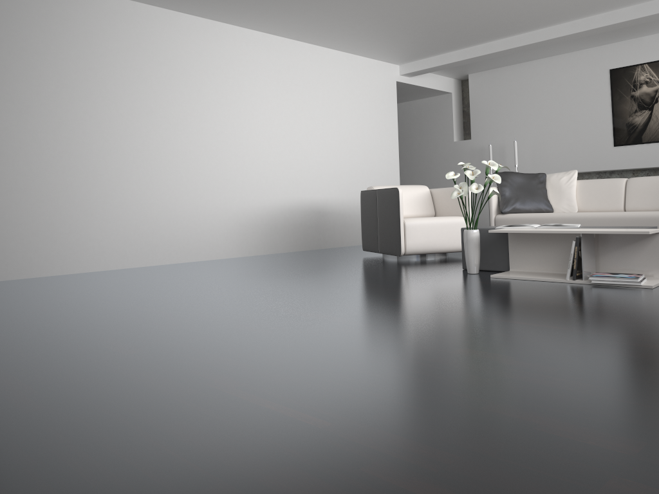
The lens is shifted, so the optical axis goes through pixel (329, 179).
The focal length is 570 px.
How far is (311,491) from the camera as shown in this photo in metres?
1.00

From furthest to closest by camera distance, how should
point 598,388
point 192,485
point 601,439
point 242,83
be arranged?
point 242,83 > point 598,388 > point 601,439 > point 192,485

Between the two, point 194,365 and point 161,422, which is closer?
point 161,422

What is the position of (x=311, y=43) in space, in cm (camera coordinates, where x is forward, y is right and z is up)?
(690, -22, 165)

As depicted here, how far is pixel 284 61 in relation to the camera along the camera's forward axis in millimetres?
6604

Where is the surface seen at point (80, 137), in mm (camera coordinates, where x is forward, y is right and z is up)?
(4932, -2165, 358)

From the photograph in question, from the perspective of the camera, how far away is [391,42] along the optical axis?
6.94 metres

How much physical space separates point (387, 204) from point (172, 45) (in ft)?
8.63

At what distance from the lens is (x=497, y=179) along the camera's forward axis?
148 inches

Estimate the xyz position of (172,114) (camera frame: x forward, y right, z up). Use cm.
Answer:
(556, -154, 63)

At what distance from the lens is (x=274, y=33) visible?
645cm

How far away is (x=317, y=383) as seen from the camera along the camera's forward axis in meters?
1.61

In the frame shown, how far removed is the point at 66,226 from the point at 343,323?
331 centimetres

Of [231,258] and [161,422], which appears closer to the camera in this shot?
[161,422]

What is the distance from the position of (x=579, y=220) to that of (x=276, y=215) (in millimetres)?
3129

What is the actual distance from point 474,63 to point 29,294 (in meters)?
6.48

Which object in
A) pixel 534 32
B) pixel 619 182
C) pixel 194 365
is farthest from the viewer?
pixel 534 32

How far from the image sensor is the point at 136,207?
525 centimetres

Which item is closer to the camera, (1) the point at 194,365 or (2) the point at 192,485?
(2) the point at 192,485

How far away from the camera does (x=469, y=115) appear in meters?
9.11

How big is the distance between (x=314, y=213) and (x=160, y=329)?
441cm

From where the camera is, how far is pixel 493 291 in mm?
3202

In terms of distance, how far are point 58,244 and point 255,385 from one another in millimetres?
3759
